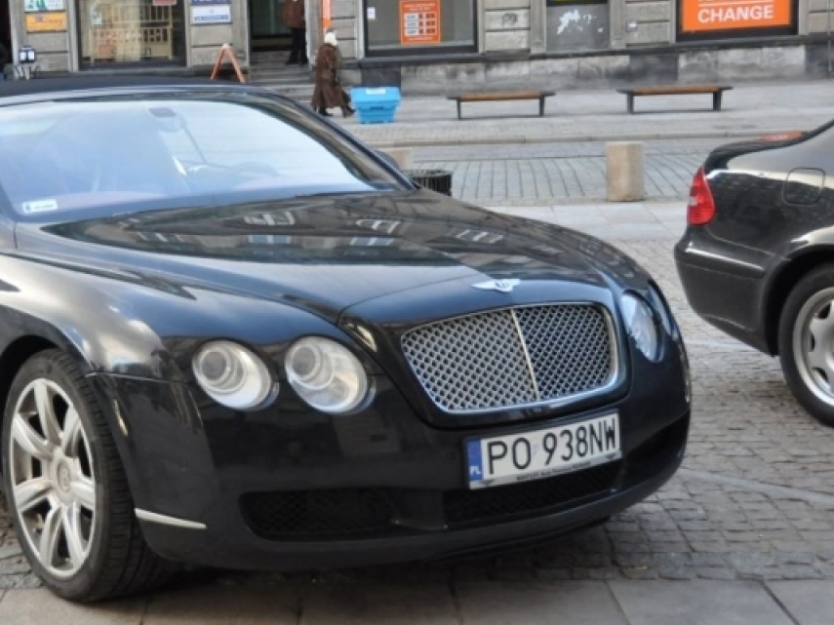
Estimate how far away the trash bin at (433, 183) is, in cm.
1175.8
